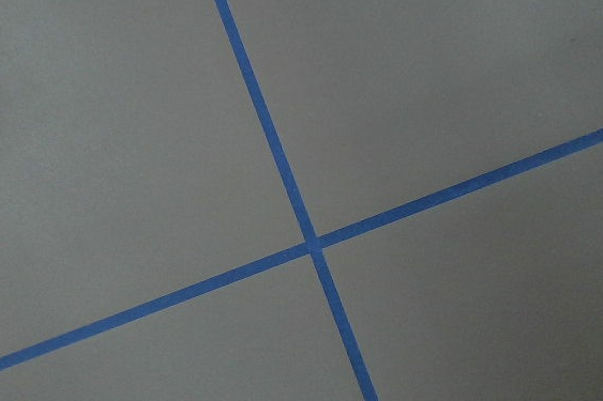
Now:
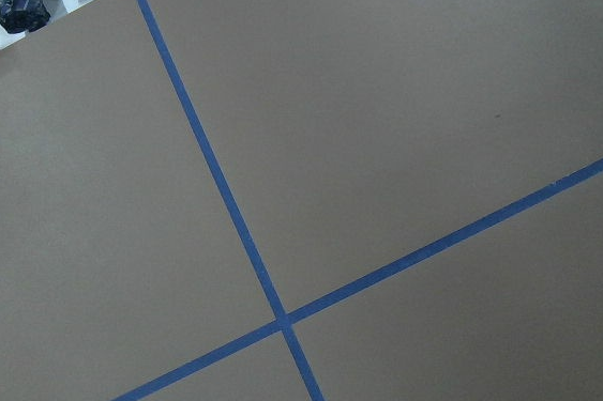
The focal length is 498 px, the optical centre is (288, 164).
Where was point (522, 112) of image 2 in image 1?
[601, 38]
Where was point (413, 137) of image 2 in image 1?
[476, 55]
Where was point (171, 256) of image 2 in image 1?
[193, 165]
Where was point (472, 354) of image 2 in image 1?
[519, 295]
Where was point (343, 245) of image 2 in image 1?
[386, 168]
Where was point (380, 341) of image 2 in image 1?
[419, 274]
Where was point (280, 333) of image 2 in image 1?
[308, 256]
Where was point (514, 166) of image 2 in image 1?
[586, 96]
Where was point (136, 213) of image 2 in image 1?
[156, 115]
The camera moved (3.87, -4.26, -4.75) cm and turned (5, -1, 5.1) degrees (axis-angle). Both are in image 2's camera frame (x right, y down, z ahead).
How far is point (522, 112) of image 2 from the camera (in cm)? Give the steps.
Match in image 1: (601, 38)
Lens distortion: small
Corrected for the turn = (601, 38) rotated by (-5, 1, -5.1) degrees = (596, 55)
Disparity in x = 596 - 522 = 74 px
Pixels from centre = 596 - 288 = 308 px
Depth = (focal length · move right - pixels from centre · move ahead) / disparity = (498 · 3.87 - 308 · (-4.75)) / 74 = (1927.26 - (-1463)) / 74 = 3390.26 / 74 = 45.8 cm
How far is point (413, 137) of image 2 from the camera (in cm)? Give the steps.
Match in image 1: (476, 55)
Lens distortion: small
Corrected for the turn = (476, 55) rotated by (-5, 1, -5.1) degrees = (474, 83)
Disparity in x = 474 - 413 = 61 px
Pixels from centre = 474 - 288 = 186 px
Depth = (focal length · move right - pixels from centre · move ahead) / disparity = (498 · 3.87 - 186 · (-4.75)) / 61 = (1927.26 - (-883.5)) / 61 = 2810.76 / 61 = 46.1 cm
